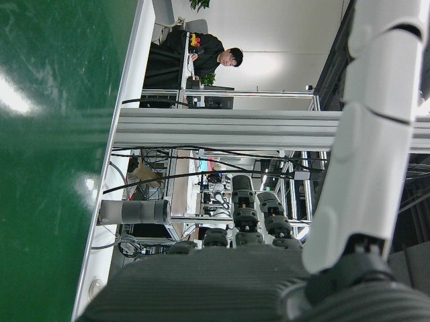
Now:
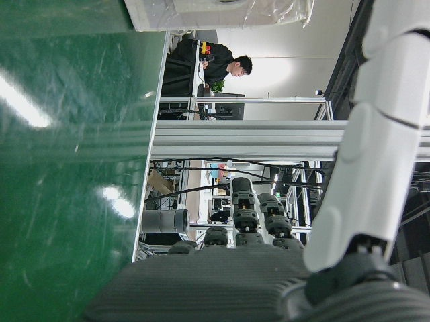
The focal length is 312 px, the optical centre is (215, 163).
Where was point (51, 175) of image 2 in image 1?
out of view
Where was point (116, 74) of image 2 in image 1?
[66, 53]
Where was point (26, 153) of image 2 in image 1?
out of view
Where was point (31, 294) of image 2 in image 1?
out of view
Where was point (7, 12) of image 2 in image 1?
out of view
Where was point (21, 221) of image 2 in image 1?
out of view
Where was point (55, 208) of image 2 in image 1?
out of view
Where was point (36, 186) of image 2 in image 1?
out of view
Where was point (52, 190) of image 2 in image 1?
out of view
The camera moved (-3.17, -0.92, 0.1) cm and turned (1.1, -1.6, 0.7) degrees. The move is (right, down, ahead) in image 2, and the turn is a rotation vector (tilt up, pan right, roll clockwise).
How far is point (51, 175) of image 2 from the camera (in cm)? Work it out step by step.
In image 1: out of view, so can't triangulate
Depth ≈ 15.5 cm
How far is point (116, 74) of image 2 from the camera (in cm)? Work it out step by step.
In image 1: (66, 53)
Lens distortion: small
With the camera's turn undone = (66, 53) rotated by (-1.1, 1.6, -0.7) degrees = (76, 63)
Shift in x = 76 - 116 = -40 px
Pixels from centre = 76 - 215 = -139 px
Depth = (focal length · move right - pixels from centre · move ahead) / shift = (312 · (-3.17) - (-139) · 0.1) / (-40) = (-989.04 - (-13.9)) / (-40) = -975.14 / (-40) = 24.4 cm
